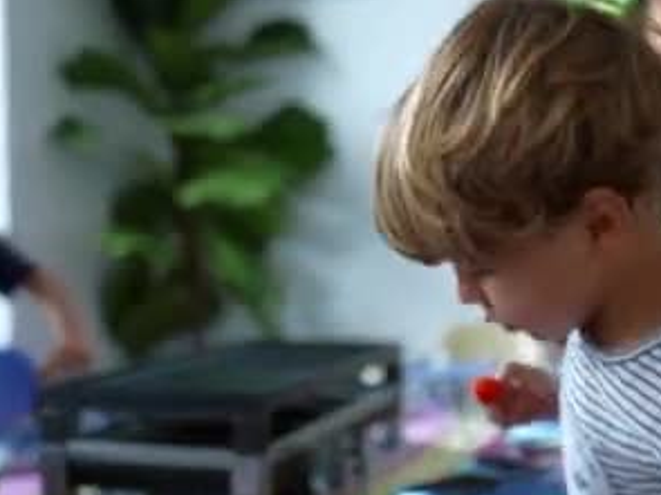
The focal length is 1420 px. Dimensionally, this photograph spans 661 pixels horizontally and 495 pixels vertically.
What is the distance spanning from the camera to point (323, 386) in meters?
1.70

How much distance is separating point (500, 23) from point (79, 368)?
1.51m

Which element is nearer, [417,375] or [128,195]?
[417,375]

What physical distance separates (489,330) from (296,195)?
100cm

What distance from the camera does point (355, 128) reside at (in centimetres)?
380

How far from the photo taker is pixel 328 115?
3815 mm

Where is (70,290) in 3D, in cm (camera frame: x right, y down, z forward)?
(-66, 11, 368)

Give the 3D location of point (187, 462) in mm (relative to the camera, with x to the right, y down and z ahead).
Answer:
(-153, 230, 1525)

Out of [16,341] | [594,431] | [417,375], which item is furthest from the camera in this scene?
[16,341]

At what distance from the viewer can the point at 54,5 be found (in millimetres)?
3610

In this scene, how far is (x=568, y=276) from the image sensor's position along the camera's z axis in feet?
3.11

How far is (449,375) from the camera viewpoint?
2295 millimetres

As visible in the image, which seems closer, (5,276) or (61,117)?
(5,276)

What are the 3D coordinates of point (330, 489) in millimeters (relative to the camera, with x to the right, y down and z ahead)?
(0, 279, 1631)

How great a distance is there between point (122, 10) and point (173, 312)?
0.79m

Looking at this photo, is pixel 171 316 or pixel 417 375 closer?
pixel 417 375

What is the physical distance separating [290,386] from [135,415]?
0.56 ft

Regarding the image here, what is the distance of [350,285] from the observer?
3867 millimetres

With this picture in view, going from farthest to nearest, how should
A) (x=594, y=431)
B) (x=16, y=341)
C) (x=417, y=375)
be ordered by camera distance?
(x=16, y=341) → (x=417, y=375) → (x=594, y=431)

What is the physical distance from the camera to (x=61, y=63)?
3.62m

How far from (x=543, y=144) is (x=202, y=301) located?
292cm

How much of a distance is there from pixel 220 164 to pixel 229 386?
214 cm

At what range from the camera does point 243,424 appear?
150 cm
